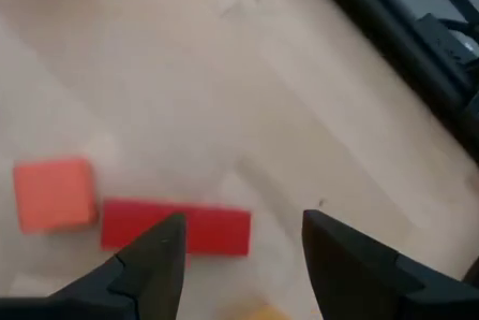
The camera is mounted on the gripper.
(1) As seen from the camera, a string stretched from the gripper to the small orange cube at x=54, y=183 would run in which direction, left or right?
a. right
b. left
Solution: b. left
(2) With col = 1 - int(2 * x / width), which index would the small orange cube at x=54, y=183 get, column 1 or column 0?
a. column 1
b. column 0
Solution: a. column 1
